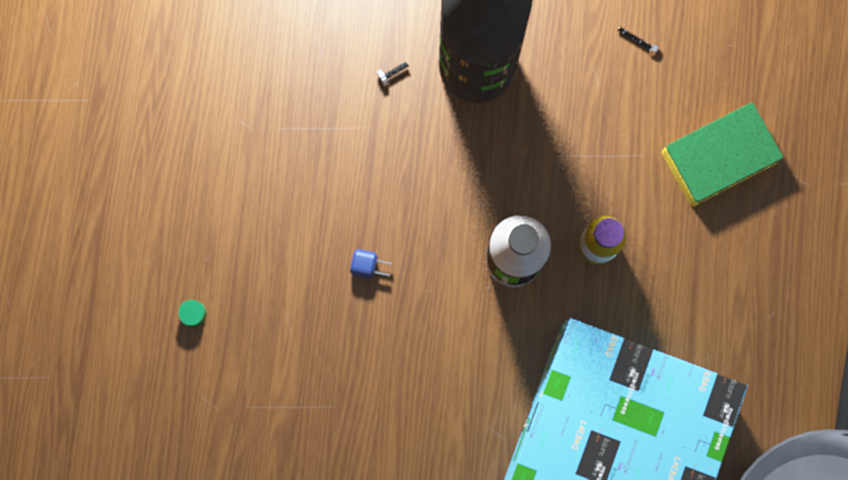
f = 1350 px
What's the camera depth reading for the cylinder at [192, 313] (meters)? Approximately 1.46 metres.
How far does the camera sit from point [462, 76] (meters)? The camera is 1.43 metres from point [462, 76].
What depth would a depth sensor at the camera report for the sponge at [722, 154] (meters)? About 1.48 metres from the camera.
How far is the sponge at [722, 154] to the bottle at [602, 240] (meters)? Just about 0.19 metres.
how far away is point [761, 460] from the camera in this shot
I need it in meters. Around 1.42 metres.
Where along the depth axis is point [468, 51], counting from the camera (meters)? It's roughly 1.33 metres from the lens.
Tell me the distance between the cylinder at [192, 313] and the bolt at [391, 73]. I need it in meters. Around 0.35 metres, point to point.
Camera distance of the bolt at [391, 73] (meters)? About 1.51 metres.
